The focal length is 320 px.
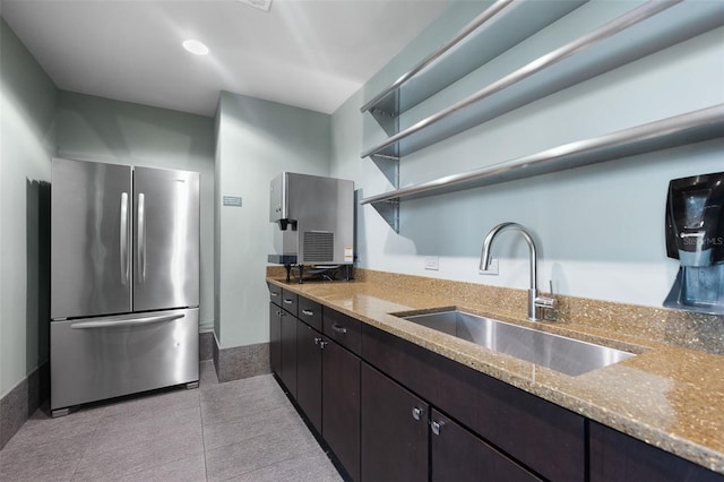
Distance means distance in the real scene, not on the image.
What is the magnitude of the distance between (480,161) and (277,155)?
6.70 feet

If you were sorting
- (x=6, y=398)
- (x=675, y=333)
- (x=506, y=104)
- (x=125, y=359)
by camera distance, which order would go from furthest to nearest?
(x=125, y=359) > (x=6, y=398) > (x=506, y=104) > (x=675, y=333)

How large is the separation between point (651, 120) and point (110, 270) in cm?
317

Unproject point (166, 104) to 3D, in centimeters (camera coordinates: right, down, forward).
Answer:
(-190, -133, 308)

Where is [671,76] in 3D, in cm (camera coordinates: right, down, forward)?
(95, -51, 97)

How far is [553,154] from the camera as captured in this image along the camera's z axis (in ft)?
3.34

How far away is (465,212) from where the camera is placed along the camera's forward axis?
171 cm

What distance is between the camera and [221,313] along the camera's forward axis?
276 cm

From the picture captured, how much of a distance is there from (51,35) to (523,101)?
9.49 ft

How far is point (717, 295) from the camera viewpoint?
85cm

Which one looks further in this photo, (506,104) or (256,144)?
(256,144)

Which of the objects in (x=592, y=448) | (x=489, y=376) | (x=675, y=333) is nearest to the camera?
(x=592, y=448)

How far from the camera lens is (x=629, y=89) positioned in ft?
3.50

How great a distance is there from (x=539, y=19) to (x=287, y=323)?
2228mm

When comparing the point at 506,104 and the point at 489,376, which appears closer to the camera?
the point at 489,376

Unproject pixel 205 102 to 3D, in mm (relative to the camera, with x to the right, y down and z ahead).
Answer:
(-1503, -1329, 3039)

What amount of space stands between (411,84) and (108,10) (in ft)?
5.96

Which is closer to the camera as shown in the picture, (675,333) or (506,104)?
(675,333)

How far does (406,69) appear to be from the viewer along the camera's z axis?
7.04ft

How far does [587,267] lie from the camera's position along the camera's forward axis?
1.18m

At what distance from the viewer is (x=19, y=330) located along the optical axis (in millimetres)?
2053

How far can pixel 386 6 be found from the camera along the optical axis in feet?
5.91

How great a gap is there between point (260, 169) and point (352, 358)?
2.14m
